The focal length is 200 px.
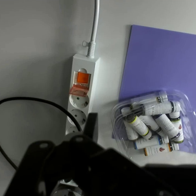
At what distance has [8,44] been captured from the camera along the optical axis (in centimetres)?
43.1

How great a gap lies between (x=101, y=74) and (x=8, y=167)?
0.381 meters

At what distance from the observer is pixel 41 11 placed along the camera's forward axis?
39.5 cm

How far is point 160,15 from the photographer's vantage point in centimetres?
35.9

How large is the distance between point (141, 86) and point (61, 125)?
215 mm

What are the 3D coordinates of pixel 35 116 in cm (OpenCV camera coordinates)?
(-14.7, 4.5, 49.3)

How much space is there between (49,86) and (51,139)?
14.2cm

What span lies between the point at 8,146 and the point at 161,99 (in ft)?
1.342

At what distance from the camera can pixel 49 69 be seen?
0.439 metres

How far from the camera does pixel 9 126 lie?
1.696 ft

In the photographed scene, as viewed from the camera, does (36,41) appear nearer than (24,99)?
Yes

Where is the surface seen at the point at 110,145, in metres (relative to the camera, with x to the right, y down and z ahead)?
(0.032, 0.117, 0.490)

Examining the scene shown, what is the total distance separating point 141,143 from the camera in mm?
439

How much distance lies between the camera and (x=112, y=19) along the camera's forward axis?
37.8 centimetres

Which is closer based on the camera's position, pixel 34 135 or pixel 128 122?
pixel 128 122

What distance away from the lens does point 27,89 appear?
18.34 inches

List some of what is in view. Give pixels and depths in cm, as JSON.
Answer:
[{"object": "container", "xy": [190, 128], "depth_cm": 43.4}]

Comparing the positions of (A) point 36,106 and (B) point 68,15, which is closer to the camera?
(B) point 68,15
